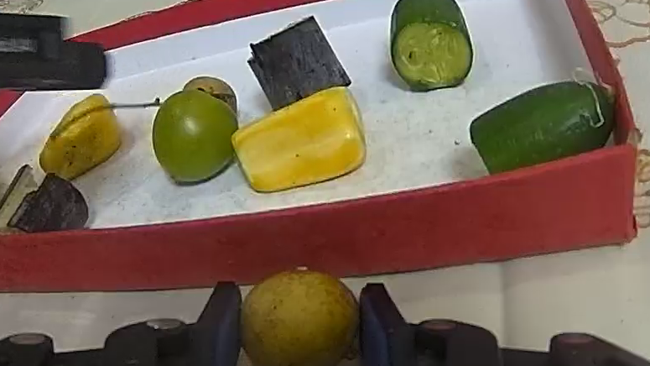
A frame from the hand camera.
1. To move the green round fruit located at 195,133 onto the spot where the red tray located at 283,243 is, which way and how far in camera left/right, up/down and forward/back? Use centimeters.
4 centimetres to the right, 3 centimetres down, 7 centimetres back
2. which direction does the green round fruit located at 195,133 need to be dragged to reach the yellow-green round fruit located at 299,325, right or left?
right
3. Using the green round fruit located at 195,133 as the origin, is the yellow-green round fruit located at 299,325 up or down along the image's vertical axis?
down
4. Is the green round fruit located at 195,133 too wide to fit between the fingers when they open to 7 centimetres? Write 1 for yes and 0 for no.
0
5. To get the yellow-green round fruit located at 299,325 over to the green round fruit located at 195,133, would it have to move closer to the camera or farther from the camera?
farther
